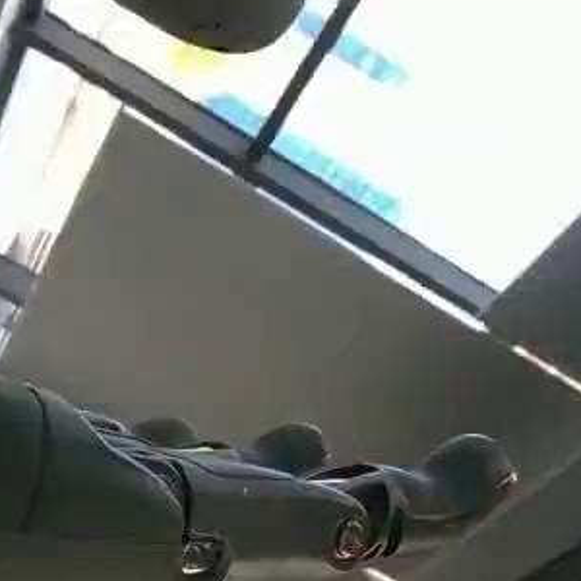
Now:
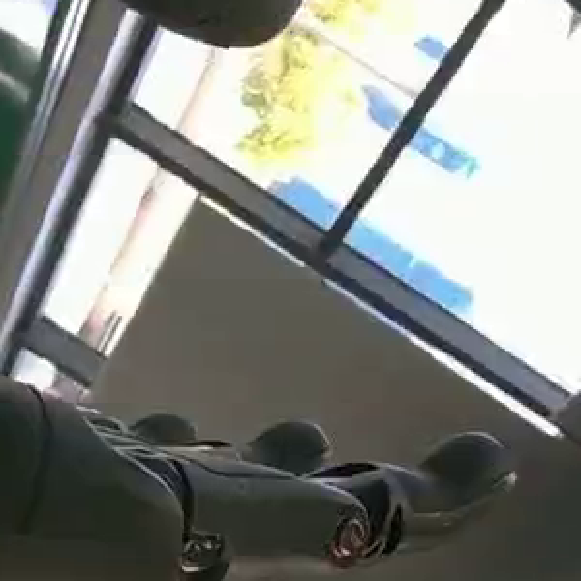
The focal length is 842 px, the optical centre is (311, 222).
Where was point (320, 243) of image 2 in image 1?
[247, 151]
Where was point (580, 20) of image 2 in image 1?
out of view
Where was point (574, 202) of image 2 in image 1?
[498, 105]
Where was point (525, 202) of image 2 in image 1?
[451, 106]
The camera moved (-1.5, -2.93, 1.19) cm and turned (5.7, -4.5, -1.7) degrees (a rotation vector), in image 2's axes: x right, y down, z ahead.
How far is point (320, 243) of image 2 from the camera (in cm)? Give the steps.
Same point in image 1: (247, 151)
Lens distortion: small
With the camera's turn undone = (247, 151) rotated by (-5.7, 4.5, 1.7) degrees = (314, 234)
Shift in y = 234 - 243 = -9 px, too small to triangulate
Depth ~ 341.5 cm
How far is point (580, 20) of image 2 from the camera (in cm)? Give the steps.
Same point in image 1: out of view, so can't triangulate
Depth ~ 270.4 cm
